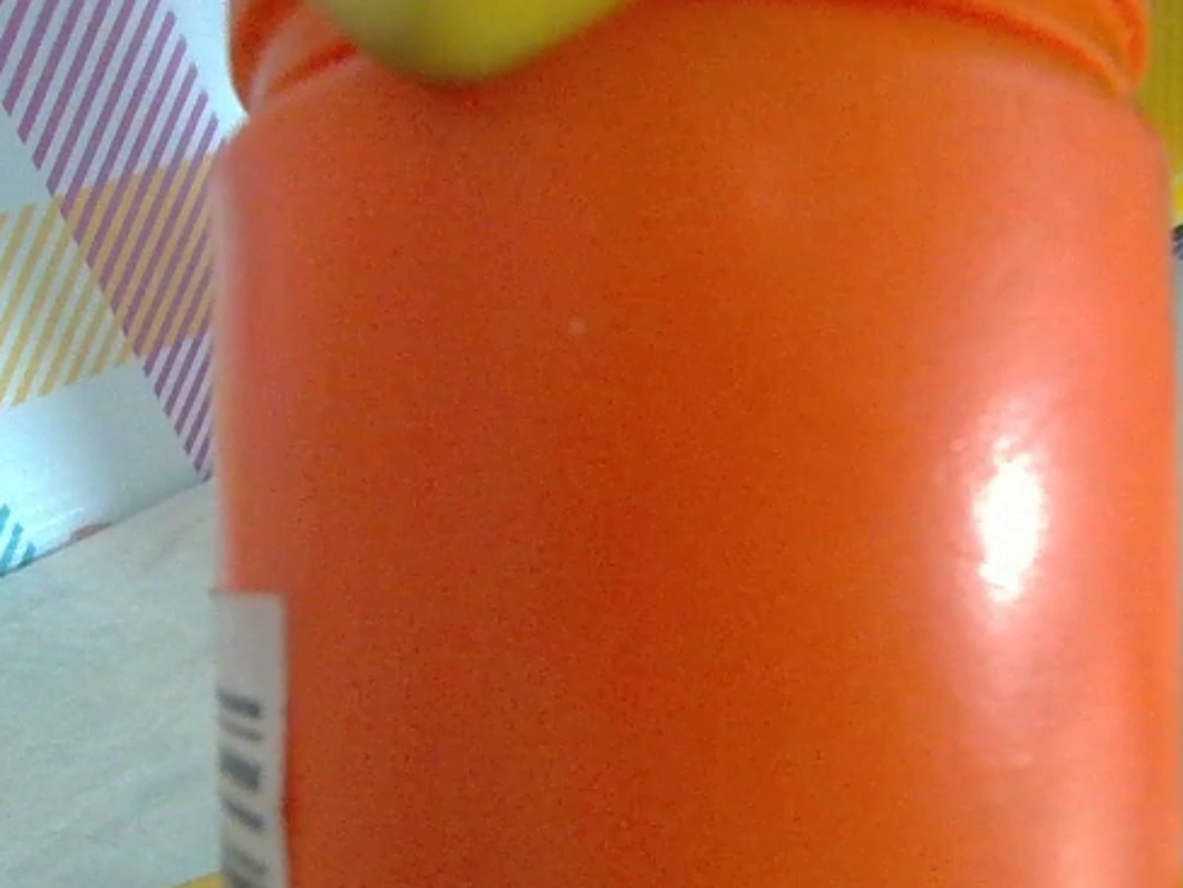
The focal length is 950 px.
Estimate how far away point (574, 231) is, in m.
0.043
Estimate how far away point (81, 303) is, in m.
0.483
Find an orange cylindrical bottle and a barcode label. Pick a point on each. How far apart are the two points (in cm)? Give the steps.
Orange cylindrical bottle: pixel (697, 412), depth ~ 4.3 cm
Barcode label: pixel (252, 625), depth ~ 5.0 cm
Gap in the image plane ~ 2.6 cm
Depth gap = 5.0 - 4.3 = 0.7 cm
Distance = sqrt(gap in the image plane**2 + depth gap**2) = sqrt(2.6**2 + 0.7**2) = 2.7 cm
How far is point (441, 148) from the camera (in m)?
0.045
